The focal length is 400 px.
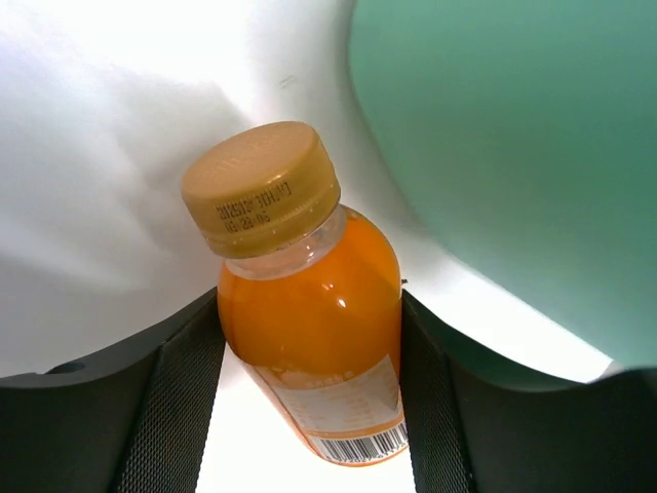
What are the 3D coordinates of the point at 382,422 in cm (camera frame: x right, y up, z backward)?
(1.8, -5.6, -13.2)

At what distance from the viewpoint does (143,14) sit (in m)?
0.12

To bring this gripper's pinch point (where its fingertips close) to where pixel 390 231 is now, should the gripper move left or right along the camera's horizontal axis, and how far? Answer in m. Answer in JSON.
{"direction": "right", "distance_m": 0.038}

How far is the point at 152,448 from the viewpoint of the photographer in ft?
0.28

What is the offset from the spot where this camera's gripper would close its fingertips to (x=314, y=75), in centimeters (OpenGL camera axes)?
(0.1, 8.4, -0.2)

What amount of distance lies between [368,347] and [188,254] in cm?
8.2

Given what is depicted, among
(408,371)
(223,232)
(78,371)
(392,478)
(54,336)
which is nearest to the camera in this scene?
(78,371)

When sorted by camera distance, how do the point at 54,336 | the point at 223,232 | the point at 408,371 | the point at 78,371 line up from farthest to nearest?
the point at 54,336
the point at 408,371
the point at 223,232
the point at 78,371

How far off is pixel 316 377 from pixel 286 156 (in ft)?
0.20

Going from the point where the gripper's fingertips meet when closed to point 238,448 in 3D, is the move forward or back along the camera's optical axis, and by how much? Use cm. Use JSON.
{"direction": "forward", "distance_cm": 7.0}

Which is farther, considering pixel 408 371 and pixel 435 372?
pixel 408 371

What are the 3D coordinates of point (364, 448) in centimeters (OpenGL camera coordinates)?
(1.2, -6.6, -13.6)

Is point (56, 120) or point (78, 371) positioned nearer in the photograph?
point (78, 371)

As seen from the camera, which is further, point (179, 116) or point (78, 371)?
point (179, 116)

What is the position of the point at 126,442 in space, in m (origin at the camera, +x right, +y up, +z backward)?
(-0.038, -0.035, -0.075)

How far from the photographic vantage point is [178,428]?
0.10m

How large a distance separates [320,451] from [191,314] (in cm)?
7.2

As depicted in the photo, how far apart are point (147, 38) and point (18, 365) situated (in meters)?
0.12

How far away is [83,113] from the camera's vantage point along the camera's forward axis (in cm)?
11.8

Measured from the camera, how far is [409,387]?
0.12 meters

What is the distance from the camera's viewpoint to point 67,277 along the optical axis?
0.443ft

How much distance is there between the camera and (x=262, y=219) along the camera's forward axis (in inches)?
3.74

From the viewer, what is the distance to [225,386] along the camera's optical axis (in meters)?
0.20

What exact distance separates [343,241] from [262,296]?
0.088ft

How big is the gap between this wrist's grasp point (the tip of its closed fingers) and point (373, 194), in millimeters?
68

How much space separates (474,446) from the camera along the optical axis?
0.07 meters
